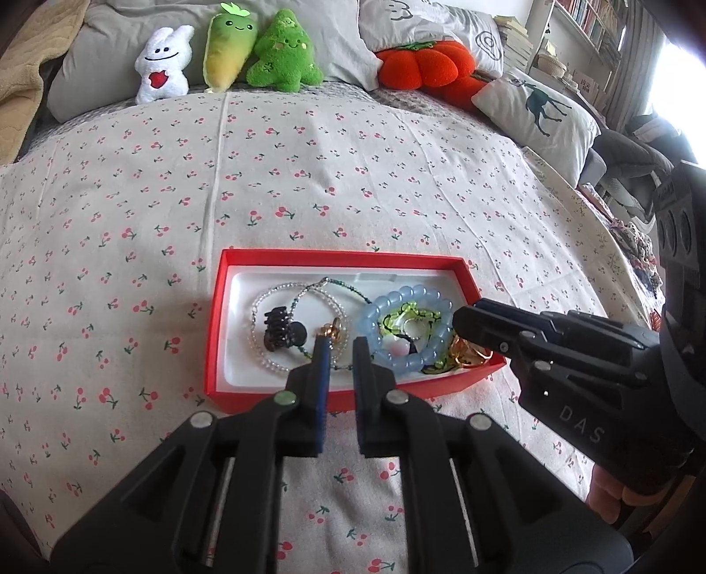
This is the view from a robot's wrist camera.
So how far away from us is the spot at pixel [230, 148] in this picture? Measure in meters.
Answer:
The depth is 0.285 meters.
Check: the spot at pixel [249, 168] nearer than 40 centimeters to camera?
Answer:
yes
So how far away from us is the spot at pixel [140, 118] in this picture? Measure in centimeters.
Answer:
Its depth is about 25.4 centimeters.
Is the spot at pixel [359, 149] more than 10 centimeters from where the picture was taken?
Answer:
yes
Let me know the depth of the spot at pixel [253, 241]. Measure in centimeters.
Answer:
Roughly 22.5 centimeters.
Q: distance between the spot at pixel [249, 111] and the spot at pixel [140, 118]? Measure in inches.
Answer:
The distance is about 6.6 inches.
